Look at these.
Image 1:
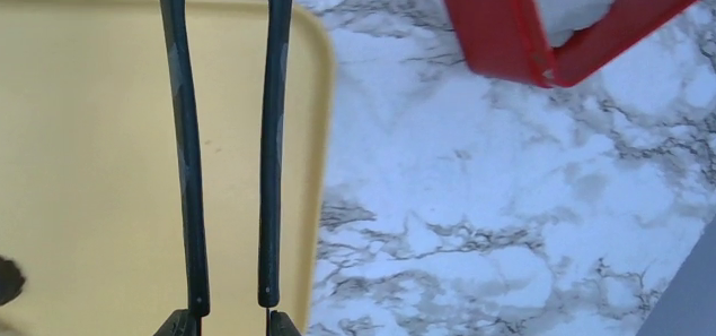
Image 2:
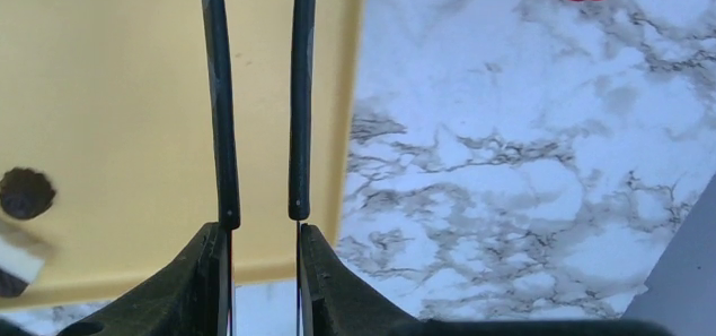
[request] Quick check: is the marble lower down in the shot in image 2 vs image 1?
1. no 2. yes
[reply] 1
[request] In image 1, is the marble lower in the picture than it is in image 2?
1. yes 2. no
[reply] 1
